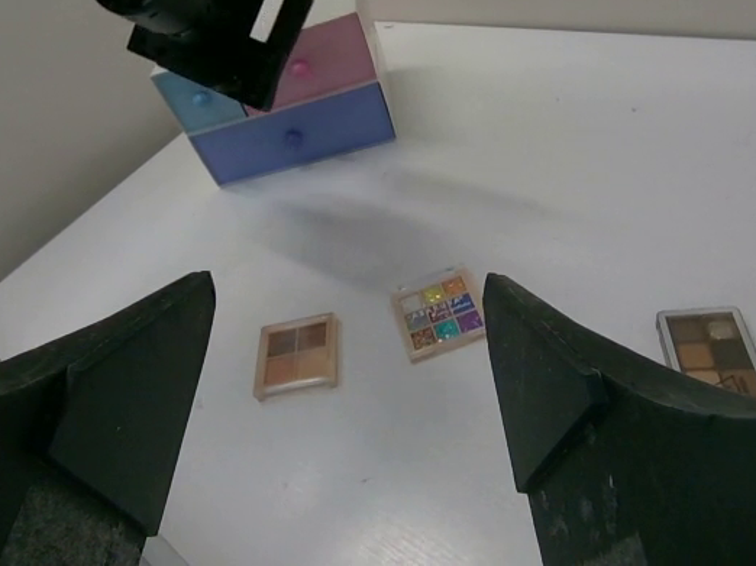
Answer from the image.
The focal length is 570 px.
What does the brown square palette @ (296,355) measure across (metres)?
0.071 meters
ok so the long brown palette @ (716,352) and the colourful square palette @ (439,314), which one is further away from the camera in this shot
the colourful square palette
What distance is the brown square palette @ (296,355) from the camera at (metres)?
0.470 meters
